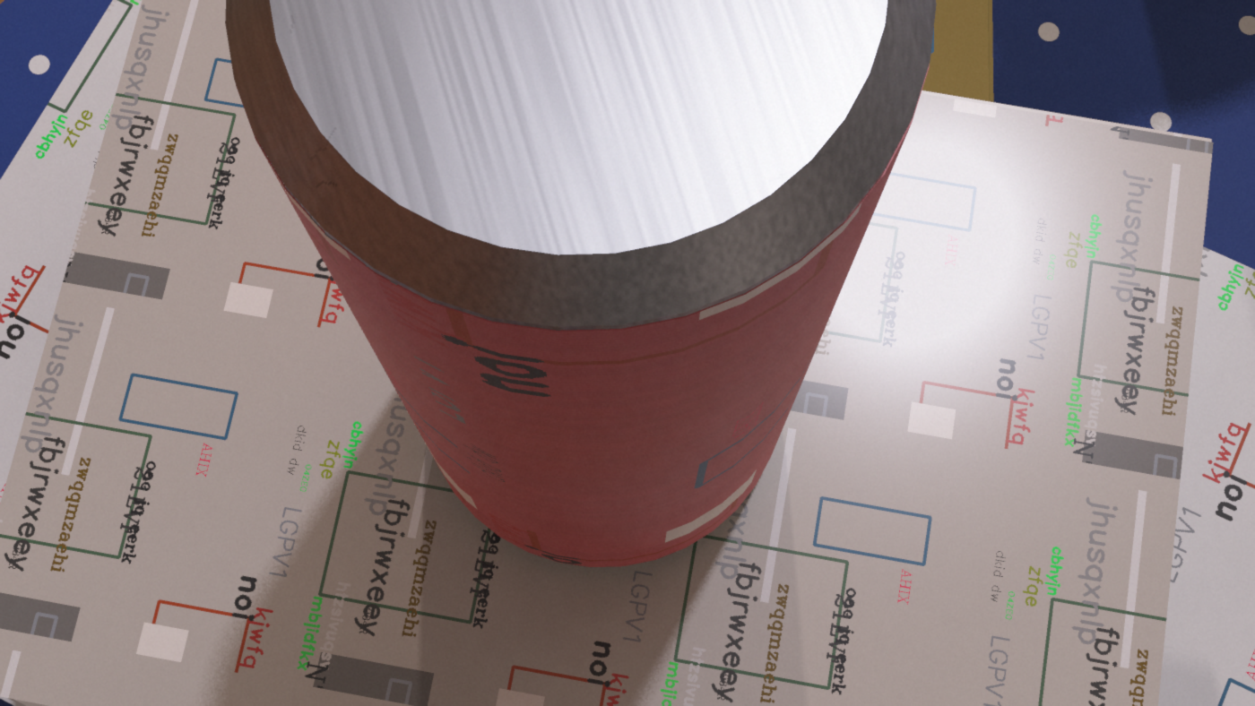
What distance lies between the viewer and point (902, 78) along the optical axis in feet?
0.398

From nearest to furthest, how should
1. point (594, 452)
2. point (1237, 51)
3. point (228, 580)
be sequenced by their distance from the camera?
point (594, 452)
point (228, 580)
point (1237, 51)

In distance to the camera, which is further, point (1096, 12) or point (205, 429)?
point (1096, 12)

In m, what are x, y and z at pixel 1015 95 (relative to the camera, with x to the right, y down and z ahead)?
(0.077, -0.051, 0.333)

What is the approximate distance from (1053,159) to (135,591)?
0.502 feet

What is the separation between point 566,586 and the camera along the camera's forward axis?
0.243 m

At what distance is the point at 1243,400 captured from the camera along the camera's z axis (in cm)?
30.2

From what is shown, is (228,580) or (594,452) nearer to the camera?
(594,452)

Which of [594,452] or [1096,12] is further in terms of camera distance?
[1096,12]

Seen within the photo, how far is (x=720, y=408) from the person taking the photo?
0.508 feet

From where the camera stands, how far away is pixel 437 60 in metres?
0.119

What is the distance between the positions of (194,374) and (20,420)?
2.65 inches

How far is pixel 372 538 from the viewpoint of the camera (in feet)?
0.803

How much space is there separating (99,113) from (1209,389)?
0.212 m

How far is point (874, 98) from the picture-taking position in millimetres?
119

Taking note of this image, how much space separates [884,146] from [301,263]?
15.1 cm

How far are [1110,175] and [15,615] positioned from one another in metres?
0.177

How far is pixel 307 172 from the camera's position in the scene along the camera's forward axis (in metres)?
0.119

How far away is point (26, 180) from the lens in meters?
0.313

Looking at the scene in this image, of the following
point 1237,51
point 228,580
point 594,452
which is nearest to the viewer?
point 594,452

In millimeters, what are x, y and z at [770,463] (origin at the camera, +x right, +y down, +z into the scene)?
(21, 16, 248)

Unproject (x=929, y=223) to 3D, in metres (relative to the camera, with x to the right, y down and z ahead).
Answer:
(0.046, -0.020, 0.258)

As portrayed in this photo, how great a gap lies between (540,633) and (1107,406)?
0.298 feet
